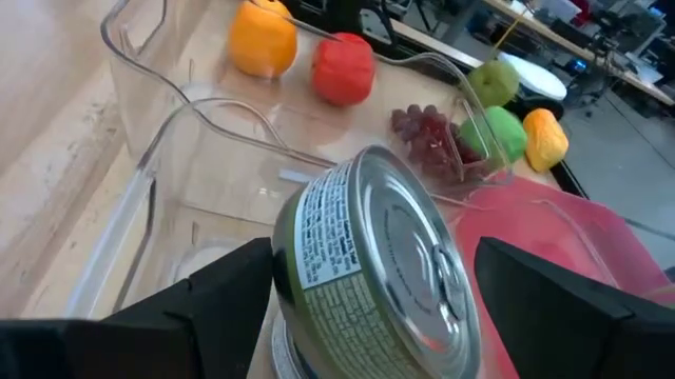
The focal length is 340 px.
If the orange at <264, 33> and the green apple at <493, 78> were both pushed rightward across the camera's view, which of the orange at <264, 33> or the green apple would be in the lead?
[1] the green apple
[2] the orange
1

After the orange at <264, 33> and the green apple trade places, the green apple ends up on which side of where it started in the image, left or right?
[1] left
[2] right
1

